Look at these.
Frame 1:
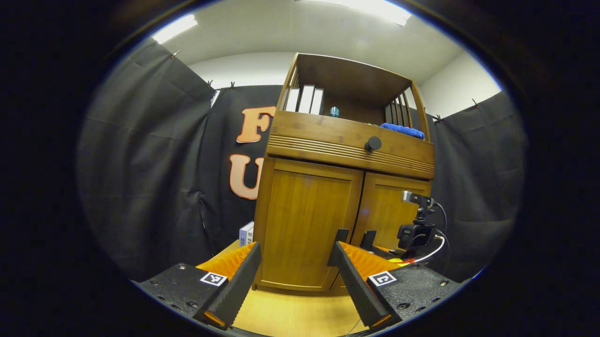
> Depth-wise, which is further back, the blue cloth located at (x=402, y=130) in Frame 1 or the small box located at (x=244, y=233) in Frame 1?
the small box
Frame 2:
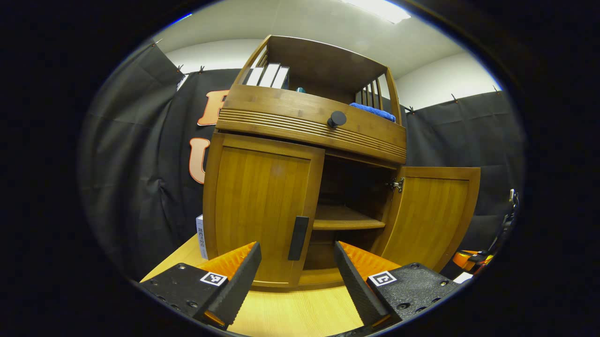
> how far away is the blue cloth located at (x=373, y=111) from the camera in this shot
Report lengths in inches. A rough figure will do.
16 inches
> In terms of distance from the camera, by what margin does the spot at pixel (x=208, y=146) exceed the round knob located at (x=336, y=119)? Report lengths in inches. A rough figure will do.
18 inches
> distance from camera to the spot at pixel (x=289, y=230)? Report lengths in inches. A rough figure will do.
14 inches
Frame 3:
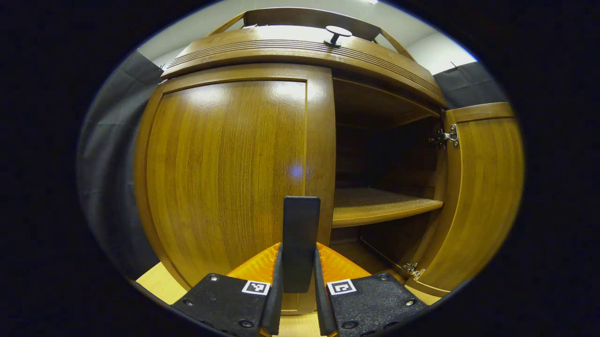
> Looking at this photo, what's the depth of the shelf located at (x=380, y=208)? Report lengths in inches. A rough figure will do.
8 inches
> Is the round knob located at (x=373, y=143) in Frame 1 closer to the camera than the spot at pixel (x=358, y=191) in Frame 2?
yep
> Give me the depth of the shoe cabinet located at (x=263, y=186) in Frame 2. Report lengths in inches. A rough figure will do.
13 inches
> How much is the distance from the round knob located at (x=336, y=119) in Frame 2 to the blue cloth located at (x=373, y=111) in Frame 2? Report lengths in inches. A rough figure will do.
8 inches
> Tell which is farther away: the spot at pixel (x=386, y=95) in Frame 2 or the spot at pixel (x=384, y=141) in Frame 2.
the spot at pixel (x=386, y=95) in Frame 2
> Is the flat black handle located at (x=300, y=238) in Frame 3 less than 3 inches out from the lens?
nope
